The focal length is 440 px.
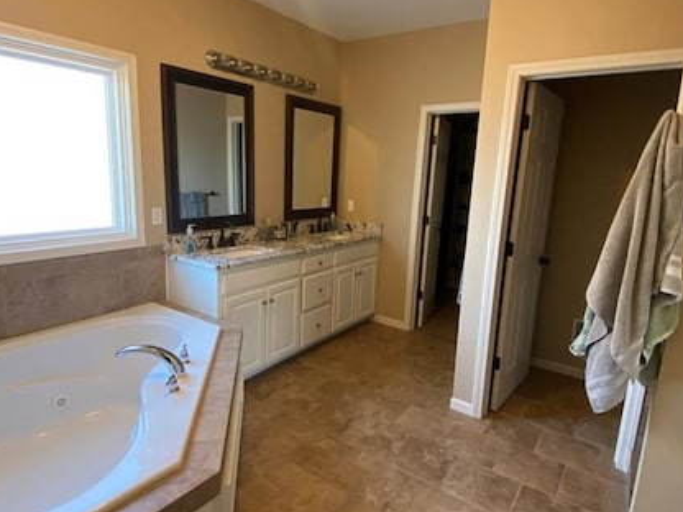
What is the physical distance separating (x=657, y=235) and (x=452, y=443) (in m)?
1.54

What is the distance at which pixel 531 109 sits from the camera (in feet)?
7.84

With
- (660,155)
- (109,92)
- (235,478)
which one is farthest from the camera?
(109,92)

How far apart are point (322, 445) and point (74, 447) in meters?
1.20

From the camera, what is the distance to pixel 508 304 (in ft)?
8.73

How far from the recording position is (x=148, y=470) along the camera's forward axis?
1390mm

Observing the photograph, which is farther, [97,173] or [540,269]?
[540,269]

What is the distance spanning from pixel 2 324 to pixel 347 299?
2430mm

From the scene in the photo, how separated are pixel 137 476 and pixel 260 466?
950mm

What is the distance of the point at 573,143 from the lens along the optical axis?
3.08 meters

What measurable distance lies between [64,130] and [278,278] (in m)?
1.56

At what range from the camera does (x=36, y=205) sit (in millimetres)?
2378

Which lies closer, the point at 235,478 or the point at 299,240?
the point at 235,478

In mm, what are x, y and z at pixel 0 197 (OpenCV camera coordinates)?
(-1741, -298, 2235)

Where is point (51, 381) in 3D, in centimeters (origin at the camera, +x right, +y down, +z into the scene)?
(-148, 64, 225)

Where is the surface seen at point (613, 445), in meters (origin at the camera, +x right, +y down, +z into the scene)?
(1.49, 1.04, 2.49)

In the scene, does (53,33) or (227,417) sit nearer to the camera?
(227,417)

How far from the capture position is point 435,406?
9.28 feet

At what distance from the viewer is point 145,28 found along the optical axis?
2.56 m

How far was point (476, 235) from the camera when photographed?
8.37ft

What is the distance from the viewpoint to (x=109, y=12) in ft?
7.83

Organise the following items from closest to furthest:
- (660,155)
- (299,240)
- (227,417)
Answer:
(660,155) → (227,417) → (299,240)

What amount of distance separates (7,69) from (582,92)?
339cm
